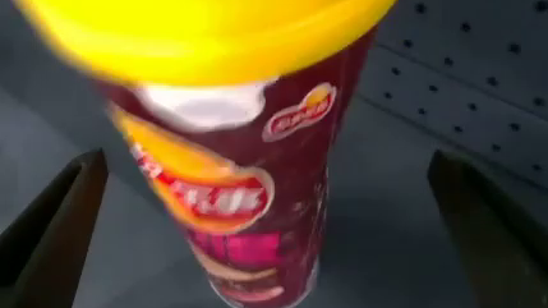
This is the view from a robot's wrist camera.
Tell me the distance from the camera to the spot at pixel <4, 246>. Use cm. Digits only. 7.8
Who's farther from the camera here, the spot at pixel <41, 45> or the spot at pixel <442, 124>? spot at pixel <41, 45>
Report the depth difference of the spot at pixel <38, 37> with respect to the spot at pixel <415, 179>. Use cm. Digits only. 7.4
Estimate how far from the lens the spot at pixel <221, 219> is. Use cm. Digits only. 10.4
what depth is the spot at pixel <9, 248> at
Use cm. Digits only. 7.8
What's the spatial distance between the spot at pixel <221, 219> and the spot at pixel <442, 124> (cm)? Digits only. 22.1
